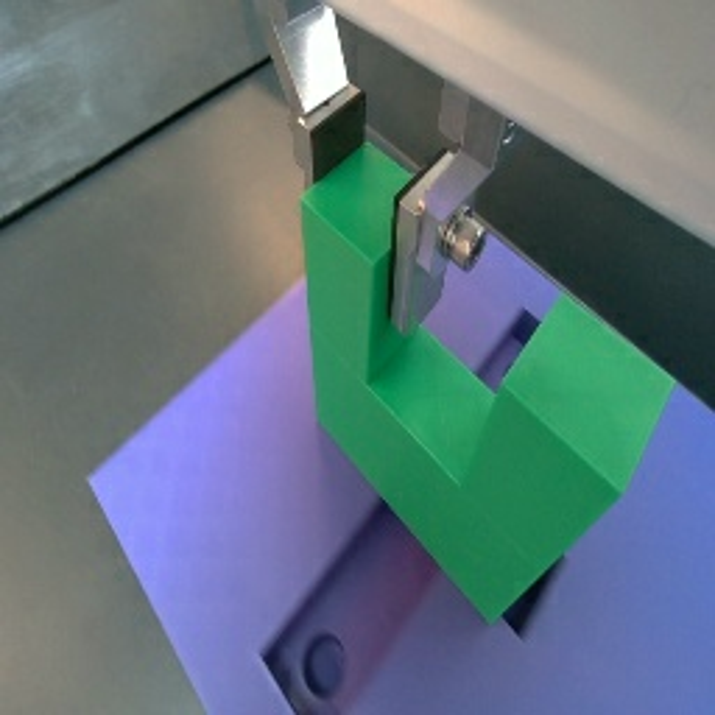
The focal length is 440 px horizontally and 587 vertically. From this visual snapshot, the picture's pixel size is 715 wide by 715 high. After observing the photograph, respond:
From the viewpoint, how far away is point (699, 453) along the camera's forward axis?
201 mm

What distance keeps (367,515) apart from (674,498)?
0.448 ft

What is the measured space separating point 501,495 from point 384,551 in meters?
0.087

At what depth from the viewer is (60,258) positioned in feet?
1.077

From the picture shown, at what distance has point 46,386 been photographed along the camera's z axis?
0.917 feet

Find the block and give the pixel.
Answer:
(448,420)

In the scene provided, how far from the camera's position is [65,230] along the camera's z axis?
341mm

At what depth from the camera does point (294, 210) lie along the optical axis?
348 mm

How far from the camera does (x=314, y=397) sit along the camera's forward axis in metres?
0.214

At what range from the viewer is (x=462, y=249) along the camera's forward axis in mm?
115

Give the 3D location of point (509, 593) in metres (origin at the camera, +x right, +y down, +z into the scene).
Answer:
(0.057, 0.063, 0.154)

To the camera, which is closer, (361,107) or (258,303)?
(361,107)

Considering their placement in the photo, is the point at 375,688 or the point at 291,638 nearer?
the point at 375,688

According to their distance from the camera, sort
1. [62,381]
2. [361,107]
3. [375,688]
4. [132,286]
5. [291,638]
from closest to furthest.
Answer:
[361,107] → [375,688] → [291,638] → [62,381] → [132,286]

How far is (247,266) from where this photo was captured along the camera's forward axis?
1.060ft

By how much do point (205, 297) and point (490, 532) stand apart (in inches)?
9.33

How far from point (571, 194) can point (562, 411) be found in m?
0.216

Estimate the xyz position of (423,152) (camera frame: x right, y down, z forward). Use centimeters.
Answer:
(6.1, -12.7, 35.9)
